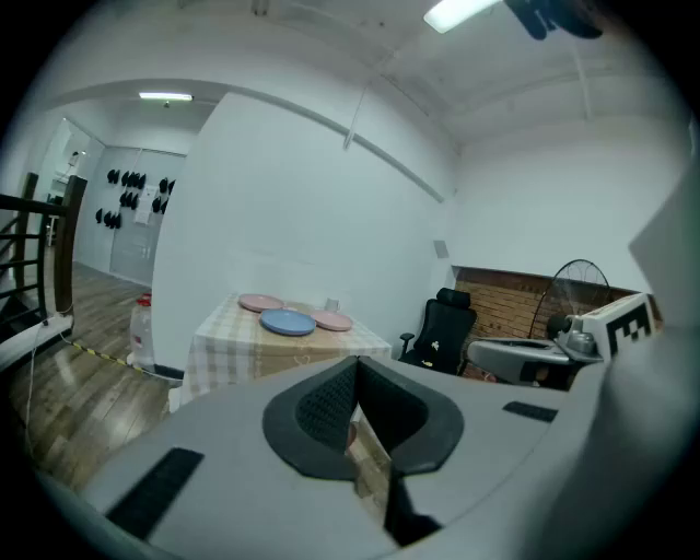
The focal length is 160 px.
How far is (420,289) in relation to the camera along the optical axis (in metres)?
1.71

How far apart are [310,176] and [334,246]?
0.53 meters

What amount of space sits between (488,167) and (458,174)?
39.4cm

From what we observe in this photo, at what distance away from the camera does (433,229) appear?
5.553 feet

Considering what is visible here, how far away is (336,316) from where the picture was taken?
100.7cm

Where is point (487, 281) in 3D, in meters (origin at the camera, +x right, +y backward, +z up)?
(1.383, -1.438, -0.041)

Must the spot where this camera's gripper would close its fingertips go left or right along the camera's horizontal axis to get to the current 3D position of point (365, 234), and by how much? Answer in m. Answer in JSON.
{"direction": "right", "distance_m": 0.090}

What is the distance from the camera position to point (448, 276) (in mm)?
1684

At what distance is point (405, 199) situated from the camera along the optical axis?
144.3 cm

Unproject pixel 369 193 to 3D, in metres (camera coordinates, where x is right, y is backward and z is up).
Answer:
(0.126, -1.255, 0.692)

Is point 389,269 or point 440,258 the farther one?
point 440,258

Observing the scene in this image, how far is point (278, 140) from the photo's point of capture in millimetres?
874

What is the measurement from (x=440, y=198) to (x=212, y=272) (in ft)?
7.26

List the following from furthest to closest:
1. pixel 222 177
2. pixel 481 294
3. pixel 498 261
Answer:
1. pixel 481 294
2. pixel 498 261
3. pixel 222 177

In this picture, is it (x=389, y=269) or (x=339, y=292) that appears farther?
(x=389, y=269)

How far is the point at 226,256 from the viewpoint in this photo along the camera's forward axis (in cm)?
86.6

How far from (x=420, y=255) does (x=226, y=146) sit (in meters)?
1.86

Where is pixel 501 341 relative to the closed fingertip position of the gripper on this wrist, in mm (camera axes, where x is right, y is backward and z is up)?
(164, -37, -21)

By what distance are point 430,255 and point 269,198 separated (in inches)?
63.45

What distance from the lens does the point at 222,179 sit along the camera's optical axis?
772 millimetres

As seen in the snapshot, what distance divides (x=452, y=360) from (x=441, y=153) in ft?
7.55

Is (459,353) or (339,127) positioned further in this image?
(459,353)

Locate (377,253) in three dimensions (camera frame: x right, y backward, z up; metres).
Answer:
(0.205, -1.377, 0.208)

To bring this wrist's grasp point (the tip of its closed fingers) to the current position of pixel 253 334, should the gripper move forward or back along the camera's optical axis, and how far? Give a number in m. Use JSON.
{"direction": "forward", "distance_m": 0.410}

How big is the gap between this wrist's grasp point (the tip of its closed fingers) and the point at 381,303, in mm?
1391

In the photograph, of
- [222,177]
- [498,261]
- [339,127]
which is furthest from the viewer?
[498,261]

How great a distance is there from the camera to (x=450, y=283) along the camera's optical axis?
171.0 cm
